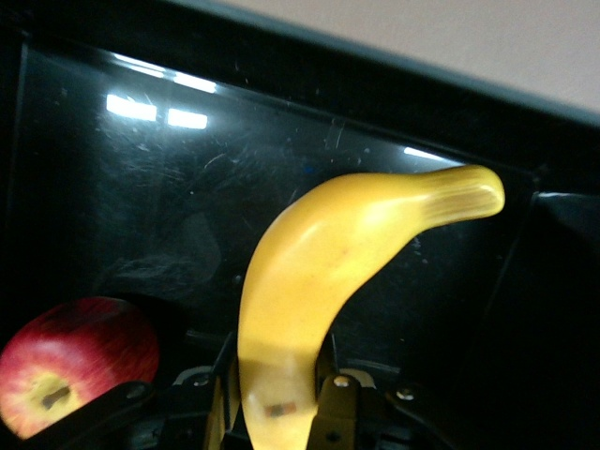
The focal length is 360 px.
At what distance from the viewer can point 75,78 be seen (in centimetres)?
20.0

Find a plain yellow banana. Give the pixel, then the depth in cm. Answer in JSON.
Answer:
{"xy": [319, 281], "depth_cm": 11.8}

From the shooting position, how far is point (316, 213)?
11.6 cm

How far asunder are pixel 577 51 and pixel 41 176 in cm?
30.2

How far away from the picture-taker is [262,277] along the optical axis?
122 mm

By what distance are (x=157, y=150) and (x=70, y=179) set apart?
57 mm

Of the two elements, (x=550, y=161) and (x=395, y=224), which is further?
(x=550, y=161)

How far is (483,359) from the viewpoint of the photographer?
212 mm

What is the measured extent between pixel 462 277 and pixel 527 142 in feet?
0.288

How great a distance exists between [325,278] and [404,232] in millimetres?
29

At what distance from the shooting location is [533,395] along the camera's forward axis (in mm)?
176

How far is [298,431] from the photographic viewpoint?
0.455 feet

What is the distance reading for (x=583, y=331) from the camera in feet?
0.517

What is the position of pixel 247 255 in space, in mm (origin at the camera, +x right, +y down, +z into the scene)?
(-33, 16, 215)

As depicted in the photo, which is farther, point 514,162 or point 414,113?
point 514,162

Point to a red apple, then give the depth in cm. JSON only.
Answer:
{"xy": [75, 362], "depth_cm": 16.6}

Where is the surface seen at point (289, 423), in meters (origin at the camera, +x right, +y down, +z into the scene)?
(-0.005, 0.074, 0.137)

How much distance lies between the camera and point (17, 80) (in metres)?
0.201
